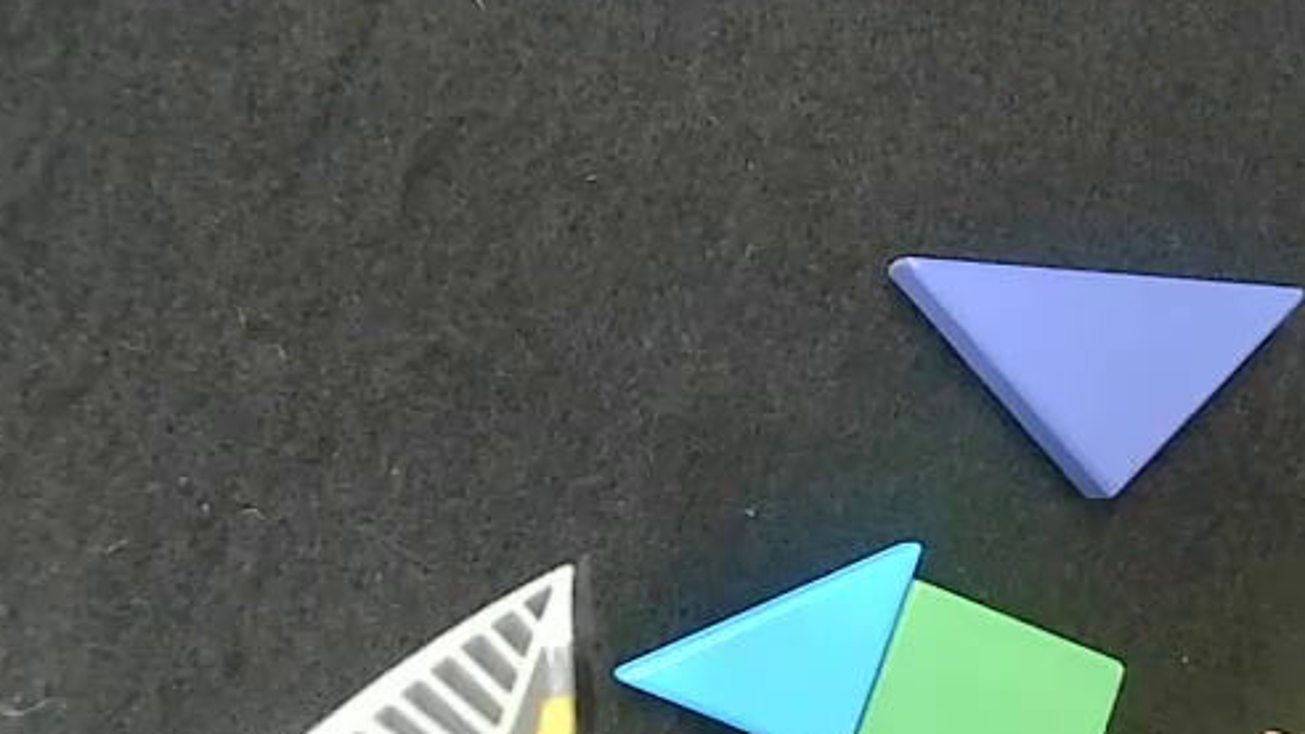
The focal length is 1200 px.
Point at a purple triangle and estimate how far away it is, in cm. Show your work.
Location: (1107, 356)
Edges: (1080, 491), (1097, 271)
Size in pixels = √((1097 - 1080)² + (491 - 271)²) = 221 px
Physical size ≈ 3.3 cm
Distance from the camera = focal length · physical size / size in pixels = 1200 · 3.3 / 221 = 17.9 cm
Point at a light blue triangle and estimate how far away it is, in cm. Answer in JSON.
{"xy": [789, 653], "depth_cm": 16.6}
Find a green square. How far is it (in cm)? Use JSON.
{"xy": [980, 732], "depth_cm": 16.9}
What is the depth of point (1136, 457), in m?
0.178
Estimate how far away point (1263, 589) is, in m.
0.188
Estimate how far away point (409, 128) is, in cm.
17.2
